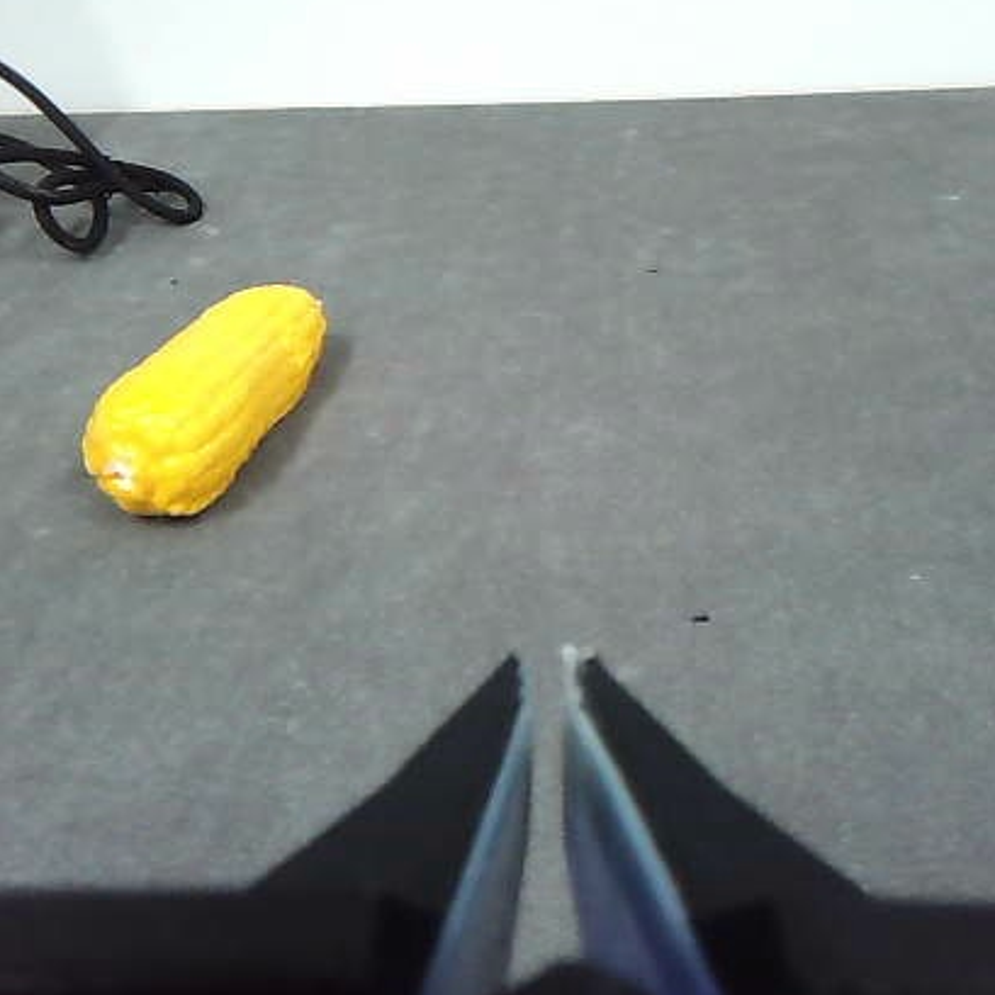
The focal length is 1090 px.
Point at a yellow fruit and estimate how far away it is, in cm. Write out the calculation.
Pixel: (186, 417)
Edges: (164, 349), (257, 442)
Size in the image = sqrt((257 - 164)^2 + (442 - 349)^2) = 132 px
Actual size ≈ 4.4 cm
Distance = focal length * actual size / size in the image = 1090 * 4.4 / 132 = 36.3 cm
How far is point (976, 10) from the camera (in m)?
0.717
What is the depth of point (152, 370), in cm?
35.8
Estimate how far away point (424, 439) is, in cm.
39.5
